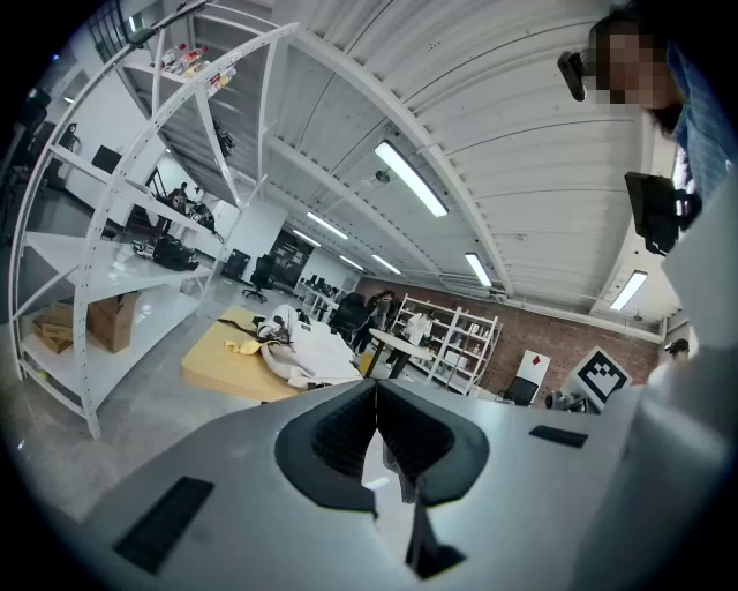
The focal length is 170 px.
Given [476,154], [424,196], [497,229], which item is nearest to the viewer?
[476,154]

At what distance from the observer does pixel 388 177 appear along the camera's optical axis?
6.202ft

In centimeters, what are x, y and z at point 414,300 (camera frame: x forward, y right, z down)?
(527.3, 128.6, 18.4)

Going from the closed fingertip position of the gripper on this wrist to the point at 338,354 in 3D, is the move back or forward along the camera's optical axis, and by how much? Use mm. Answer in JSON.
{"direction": "forward", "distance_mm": 562}

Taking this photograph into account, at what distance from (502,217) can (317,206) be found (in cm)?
414.0

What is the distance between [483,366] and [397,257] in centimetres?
379.2

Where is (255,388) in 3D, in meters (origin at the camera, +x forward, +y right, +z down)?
(0.346, -0.284, 0.227)

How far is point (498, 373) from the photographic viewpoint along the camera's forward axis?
131.27 inches

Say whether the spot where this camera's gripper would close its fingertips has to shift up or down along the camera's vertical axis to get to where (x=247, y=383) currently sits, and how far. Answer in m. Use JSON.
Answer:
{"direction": "down", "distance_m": 0.164}

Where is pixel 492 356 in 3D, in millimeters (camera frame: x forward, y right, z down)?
(3569, 2871, 1469)

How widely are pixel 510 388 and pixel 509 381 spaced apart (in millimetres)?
908

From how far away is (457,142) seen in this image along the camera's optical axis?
135.8 cm

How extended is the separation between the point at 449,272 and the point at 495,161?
3.54m

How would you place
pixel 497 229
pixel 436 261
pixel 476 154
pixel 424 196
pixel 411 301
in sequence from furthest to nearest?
pixel 411 301
pixel 436 261
pixel 497 229
pixel 424 196
pixel 476 154

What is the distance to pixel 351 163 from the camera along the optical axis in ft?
7.73

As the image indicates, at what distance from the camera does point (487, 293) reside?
402.0 cm

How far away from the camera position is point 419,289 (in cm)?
552.5

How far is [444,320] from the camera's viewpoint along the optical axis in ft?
15.01

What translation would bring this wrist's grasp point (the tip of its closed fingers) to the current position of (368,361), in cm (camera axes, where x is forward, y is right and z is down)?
(254.9, -7.5, 101.1)

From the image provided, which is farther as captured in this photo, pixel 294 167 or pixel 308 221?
pixel 308 221

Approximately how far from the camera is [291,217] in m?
4.63

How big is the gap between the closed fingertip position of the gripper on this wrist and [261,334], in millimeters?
601

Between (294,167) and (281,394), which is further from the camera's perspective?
(294,167)

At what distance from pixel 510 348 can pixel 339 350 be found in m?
4.43

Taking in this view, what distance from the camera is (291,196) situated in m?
4.16

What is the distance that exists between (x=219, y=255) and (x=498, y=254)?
4299 millimetres

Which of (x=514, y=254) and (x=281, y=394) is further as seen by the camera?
(x=514, y=254)
